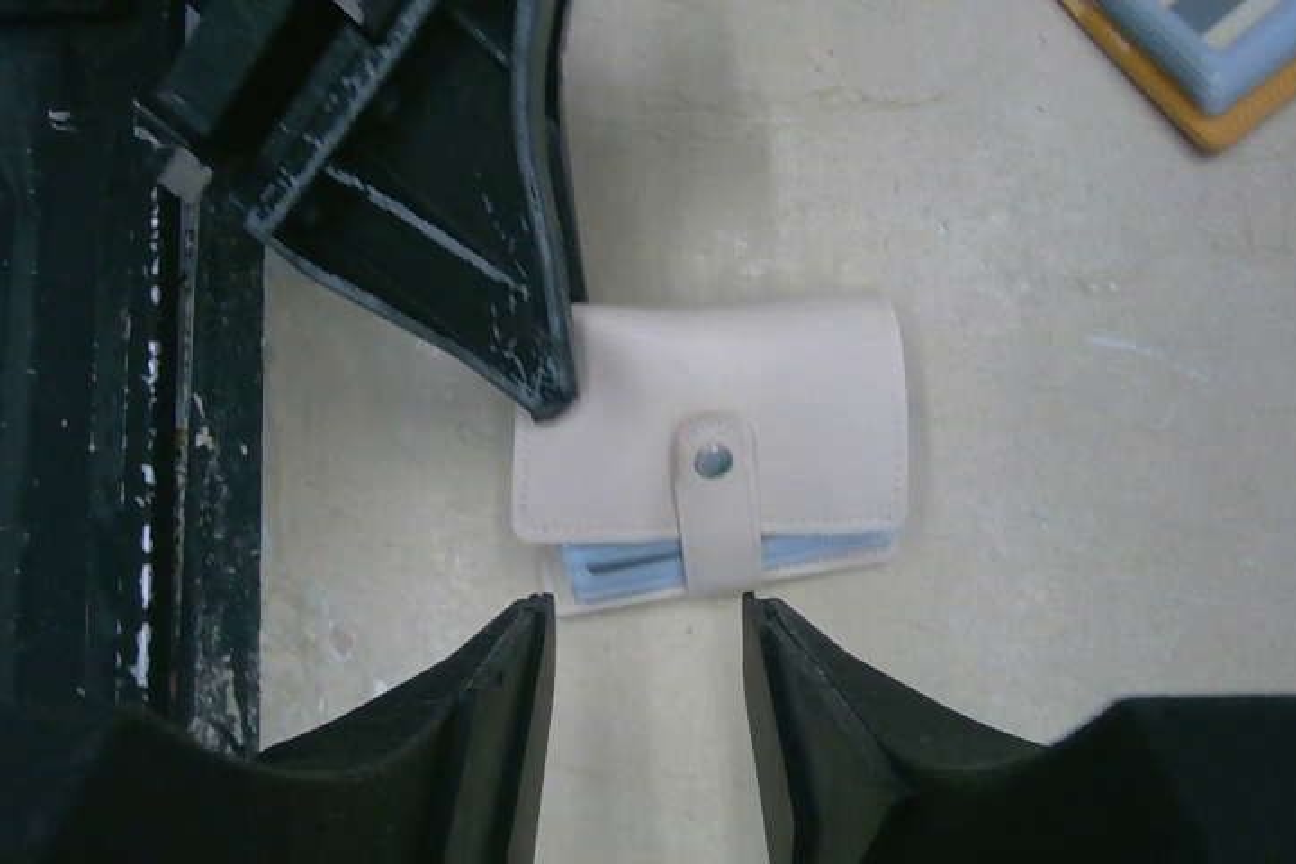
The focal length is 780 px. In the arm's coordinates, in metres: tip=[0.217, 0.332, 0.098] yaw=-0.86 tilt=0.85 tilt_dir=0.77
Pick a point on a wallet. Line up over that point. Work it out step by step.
Wallet: pixel (711, 481)
Spot straight below the gripper: (667, 550)
Gap right in the image ≈ 0.011 m
Gap up in the image ≈ 0.018 m
Image right, in the arm's axes = (cos(yaw), sin(yaw)) = (cos(-0.86), sin(-0.86)) = (0.652, -0.758)
Image up, in the arm's axes = (-sin(yaw), cos(yaw)) = (0.758, 0.652)
Move = gap right × image right + gap up × image up = 0.011 × (0.652, -0.758) + 0.018 × (0.758, 0.652) = (0.021, 0.003) m
Goal = tip + move = (0.217, 0.332) + (0.021, 0.003) = (0.238, 0.335) m
Length of the move = √(0.021² + 0.003²) = 0.021 m
Lined up already (within 0.02 m)? 0.021 ≥ 0.02, so no
